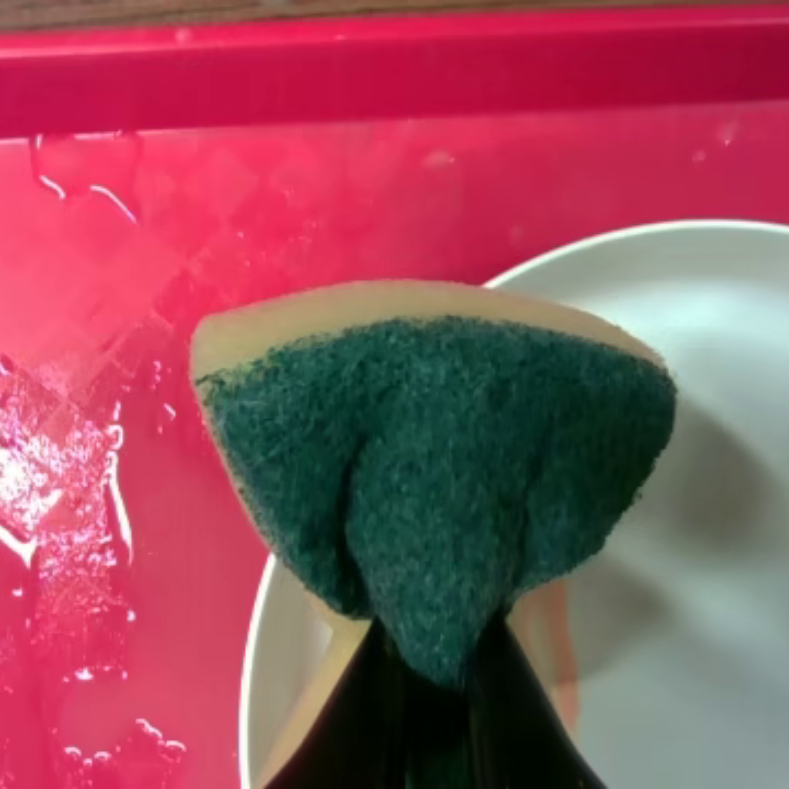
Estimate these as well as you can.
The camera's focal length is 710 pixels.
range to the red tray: 14.9 centimeters
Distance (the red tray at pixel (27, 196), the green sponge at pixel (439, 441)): 12.1 centimeters
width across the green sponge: 4.0 centimeters
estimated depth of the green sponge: 8.0 centimeters
